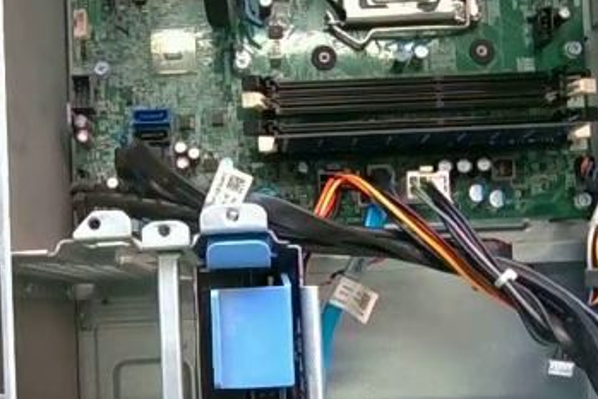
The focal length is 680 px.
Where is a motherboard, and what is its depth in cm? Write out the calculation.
Position in the image: (299, 28)
Endpoints: (71, 47), (585, 47)
Apparent size = 585 - 71 = 514 px
True size ≈ 24.4 cm
Distance = focal length · true size / apparent size = 680 · 24.4 / 514 = 32.3 cm
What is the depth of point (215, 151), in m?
0.318
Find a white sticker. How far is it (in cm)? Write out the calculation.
Position in the image: (352, 295)
Endpoints: (335, 287), (372, 309)
Apparent size = √((372 - 335)² + (309 - 287)²) = 43 px
True size ≈ 1.8 cm
Distance = focal length · true size / apparent size = 680 · 1.8 / 43 = 28.5 cm
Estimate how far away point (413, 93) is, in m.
0.312
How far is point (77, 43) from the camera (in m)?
0.320
